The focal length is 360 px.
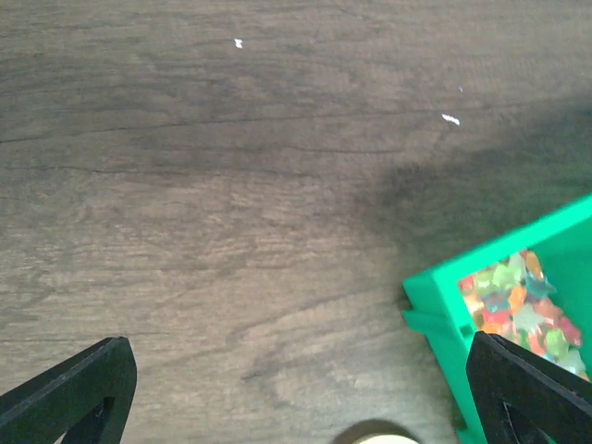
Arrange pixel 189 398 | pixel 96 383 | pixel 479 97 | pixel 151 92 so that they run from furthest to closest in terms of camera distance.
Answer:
pixel 479 97 > pixel 151 92 > pixel 189 398 > pixel 96 383

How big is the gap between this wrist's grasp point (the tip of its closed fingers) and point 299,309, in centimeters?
16.7

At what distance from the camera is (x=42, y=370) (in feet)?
0.787

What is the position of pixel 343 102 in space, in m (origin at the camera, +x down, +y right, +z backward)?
(-0.099, 0.035, -0.290)

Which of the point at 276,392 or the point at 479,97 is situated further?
the point at 479,97

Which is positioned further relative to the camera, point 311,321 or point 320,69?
point 320,69

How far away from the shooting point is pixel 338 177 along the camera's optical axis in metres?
0.279

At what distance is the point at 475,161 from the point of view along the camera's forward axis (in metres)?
0.291

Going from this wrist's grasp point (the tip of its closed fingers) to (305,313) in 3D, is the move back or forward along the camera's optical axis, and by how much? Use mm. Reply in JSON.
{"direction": "forward", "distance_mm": 165}

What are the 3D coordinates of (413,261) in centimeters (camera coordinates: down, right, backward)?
(2.7, 8.6, -27.3)

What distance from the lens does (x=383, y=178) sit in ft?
0.925

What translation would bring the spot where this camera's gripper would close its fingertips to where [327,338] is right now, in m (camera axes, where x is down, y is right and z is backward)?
(0.046, 0.019, -0.164)

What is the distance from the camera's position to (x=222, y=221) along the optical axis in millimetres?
266

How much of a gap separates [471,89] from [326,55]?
0.125 metres

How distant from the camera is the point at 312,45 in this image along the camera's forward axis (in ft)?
0.973

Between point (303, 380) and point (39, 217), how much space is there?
0.221m

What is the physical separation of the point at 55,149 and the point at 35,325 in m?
0.126

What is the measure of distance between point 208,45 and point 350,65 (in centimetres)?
11.5

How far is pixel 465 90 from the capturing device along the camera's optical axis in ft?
0.988

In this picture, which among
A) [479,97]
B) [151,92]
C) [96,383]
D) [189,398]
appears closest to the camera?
[96,383]

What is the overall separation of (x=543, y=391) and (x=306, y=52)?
11.38 inches

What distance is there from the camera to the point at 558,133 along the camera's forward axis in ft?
0.988

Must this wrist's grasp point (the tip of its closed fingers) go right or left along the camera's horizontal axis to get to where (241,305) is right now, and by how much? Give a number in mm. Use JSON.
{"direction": "left", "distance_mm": 42}

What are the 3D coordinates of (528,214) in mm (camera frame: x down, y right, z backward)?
(-9, 183, -287)

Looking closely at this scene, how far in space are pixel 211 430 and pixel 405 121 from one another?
27.0cm

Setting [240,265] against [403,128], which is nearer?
[240,265]

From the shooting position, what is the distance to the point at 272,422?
247mm
